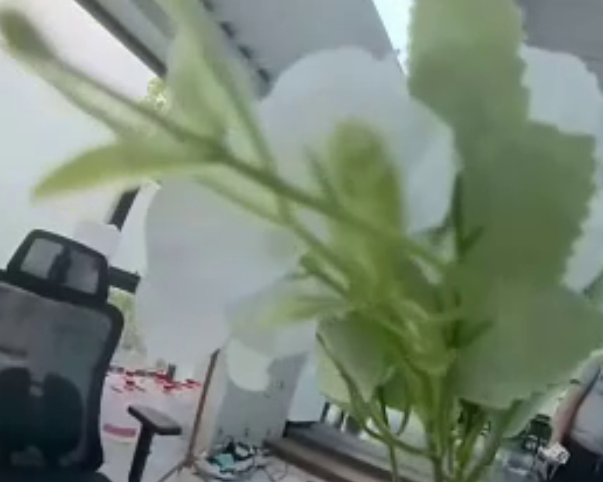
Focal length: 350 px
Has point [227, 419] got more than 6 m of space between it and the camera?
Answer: No.
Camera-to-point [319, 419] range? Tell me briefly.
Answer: It's about 3.82 m away.
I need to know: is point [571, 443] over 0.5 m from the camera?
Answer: Yes.
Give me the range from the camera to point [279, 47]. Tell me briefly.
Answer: About 2.69 m from the camera.
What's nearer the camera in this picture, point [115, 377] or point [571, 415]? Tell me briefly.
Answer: It looks like point [571, 415] is nearer.
